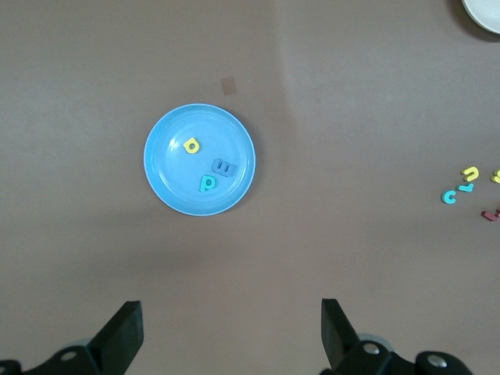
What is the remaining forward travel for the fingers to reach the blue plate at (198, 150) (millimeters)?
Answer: The blue plate at (198, 150): 397 millimeters.
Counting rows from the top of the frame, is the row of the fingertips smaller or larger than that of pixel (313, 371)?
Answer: The row number is smaller for the fingertips.
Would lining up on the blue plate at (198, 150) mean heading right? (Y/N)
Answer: N
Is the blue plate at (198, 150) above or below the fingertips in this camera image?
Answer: In the camera image, the blue plate at (198, 150) is above the fingertips.
